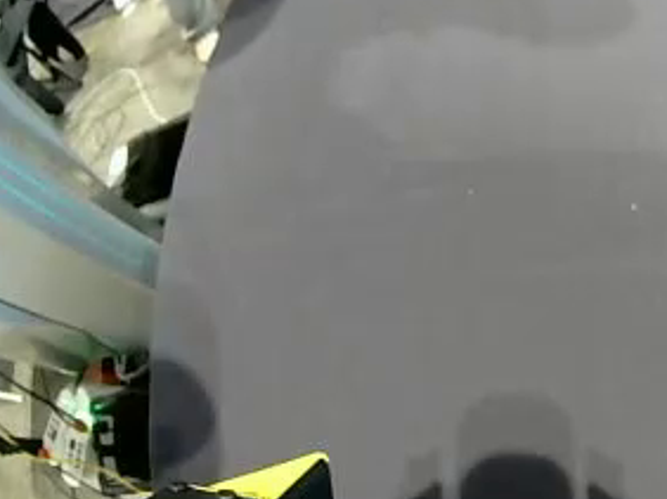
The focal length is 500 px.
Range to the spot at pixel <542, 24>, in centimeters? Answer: 36.0 cm
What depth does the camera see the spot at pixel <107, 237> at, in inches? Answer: 26.9 in
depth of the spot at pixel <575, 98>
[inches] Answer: 12.8 in
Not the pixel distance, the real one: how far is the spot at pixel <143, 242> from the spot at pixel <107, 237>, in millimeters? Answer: 92 mm
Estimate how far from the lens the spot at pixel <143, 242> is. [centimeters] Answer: 77.2 cm
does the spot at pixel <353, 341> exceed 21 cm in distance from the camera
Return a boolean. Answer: True
